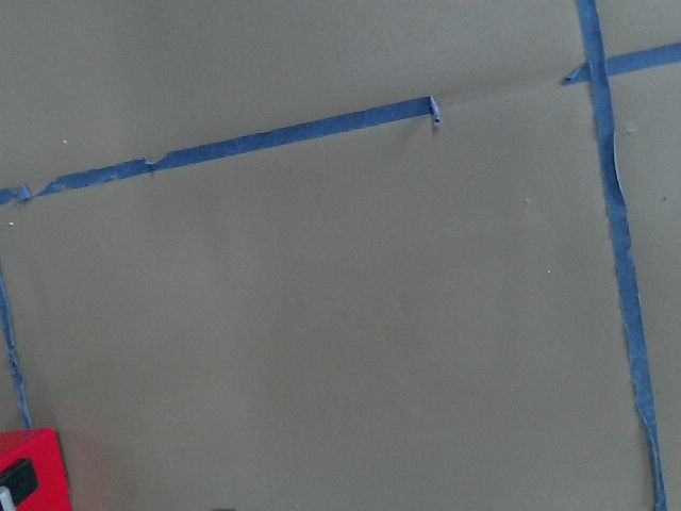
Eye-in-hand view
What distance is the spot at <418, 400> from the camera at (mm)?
299 mm.
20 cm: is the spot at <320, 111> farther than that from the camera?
Yes
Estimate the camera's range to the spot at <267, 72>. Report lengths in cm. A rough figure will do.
Roughly 30 cm from the viewpoint.
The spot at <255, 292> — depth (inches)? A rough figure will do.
That's 12 in.
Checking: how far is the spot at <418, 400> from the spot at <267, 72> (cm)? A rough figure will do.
Best guess: 22 cm.
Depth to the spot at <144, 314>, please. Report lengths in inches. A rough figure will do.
It's 13 in away.
